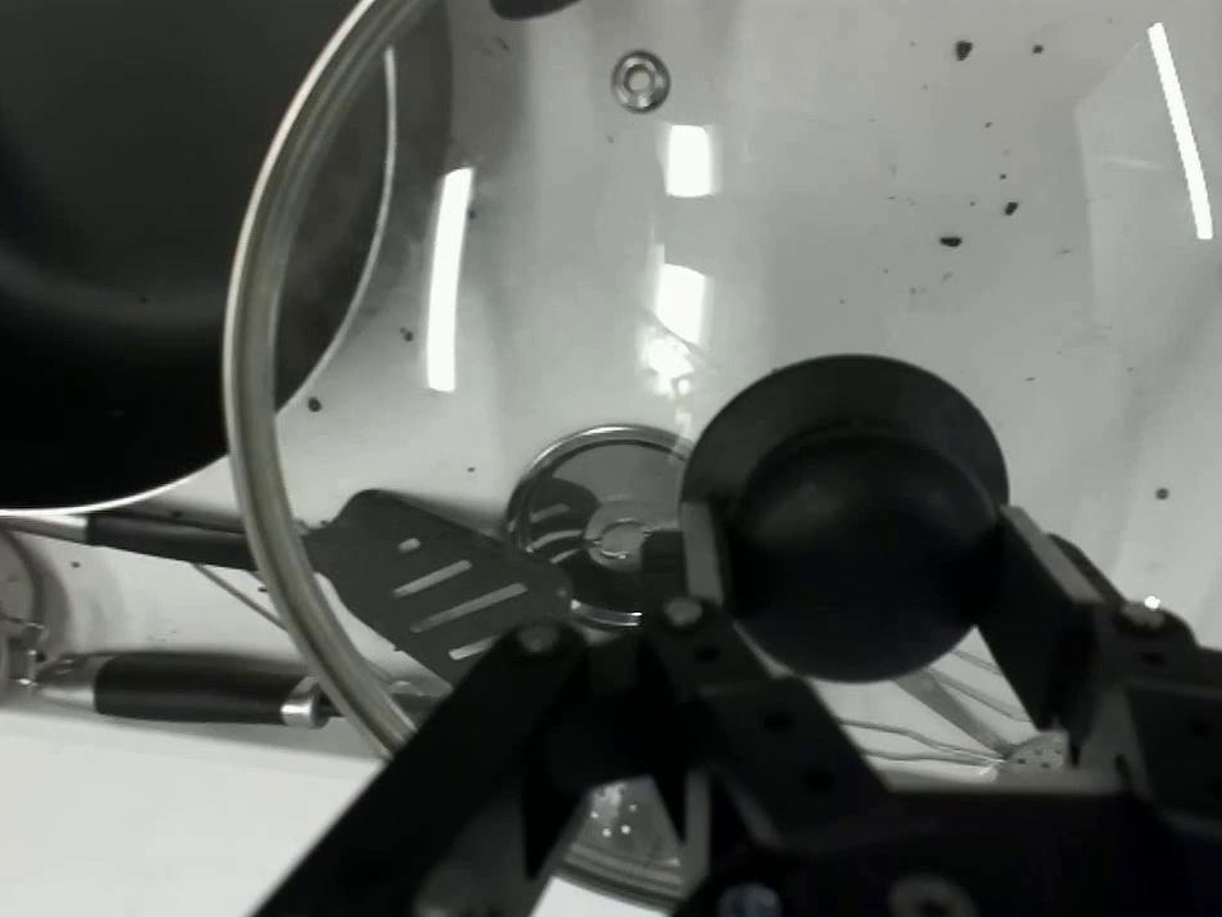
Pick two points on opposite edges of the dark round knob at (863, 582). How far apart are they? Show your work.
Real size ≈ 4.3 cm
Edges: (863, 431), (863, 680)
Size in pixels = 680 - 431 = 249 px
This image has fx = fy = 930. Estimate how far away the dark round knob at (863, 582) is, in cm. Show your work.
Depth = focal length × real size / size in pixels = 930 × 4.3 / 249 = 16.1 cm
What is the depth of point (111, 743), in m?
0.46
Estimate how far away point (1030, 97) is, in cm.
32.1
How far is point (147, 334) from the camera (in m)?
0.38
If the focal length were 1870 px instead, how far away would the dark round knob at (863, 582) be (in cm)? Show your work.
Depth = focal length × real size / size in pixels = 1870 × 4.3 / 249 = 32.3 cm
